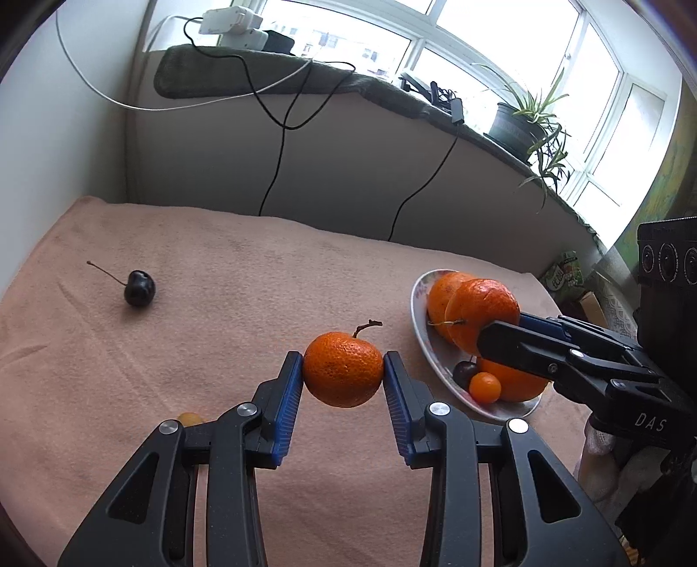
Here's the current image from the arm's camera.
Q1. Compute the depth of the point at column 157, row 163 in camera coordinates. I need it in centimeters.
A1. Maybe 32 centimeters.

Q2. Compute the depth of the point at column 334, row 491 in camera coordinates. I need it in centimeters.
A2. Maybe 13 centimeters.

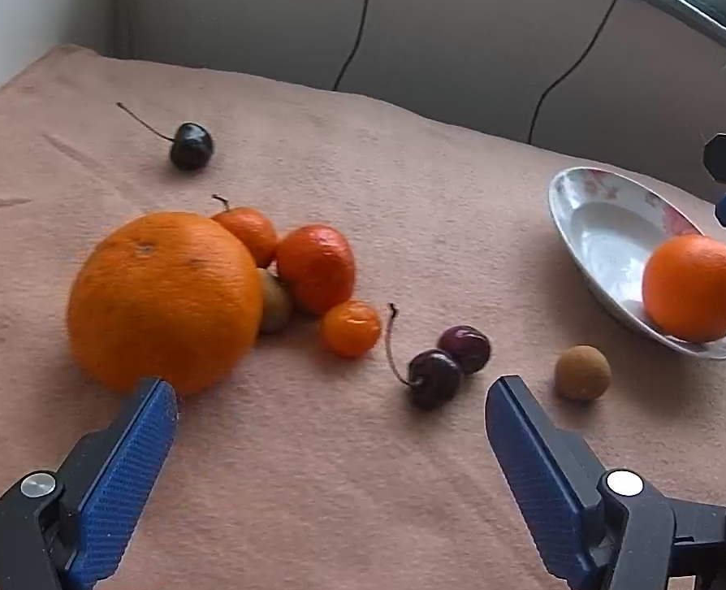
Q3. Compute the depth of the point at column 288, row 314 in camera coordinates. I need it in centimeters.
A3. Maybe 21 centimeters.

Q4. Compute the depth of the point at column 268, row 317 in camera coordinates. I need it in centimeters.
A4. Maybe 21 centimeters.

